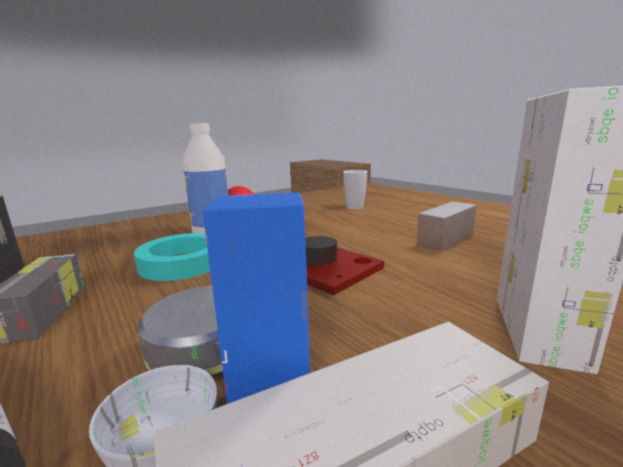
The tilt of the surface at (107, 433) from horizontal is 77°.
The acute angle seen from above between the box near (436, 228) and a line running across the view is 43°.
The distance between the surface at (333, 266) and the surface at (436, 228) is 164 mm.
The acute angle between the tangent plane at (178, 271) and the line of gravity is 0°.
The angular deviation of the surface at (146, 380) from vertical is 8°.
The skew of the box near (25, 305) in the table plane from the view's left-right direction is 76°.
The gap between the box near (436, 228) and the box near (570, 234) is 139 mm.
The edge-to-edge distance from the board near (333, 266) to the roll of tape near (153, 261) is 50 mm.
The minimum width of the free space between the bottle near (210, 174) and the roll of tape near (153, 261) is 61 mm.
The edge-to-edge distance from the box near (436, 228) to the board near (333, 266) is 102 mm.
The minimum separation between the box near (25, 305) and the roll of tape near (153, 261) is 56 mm.
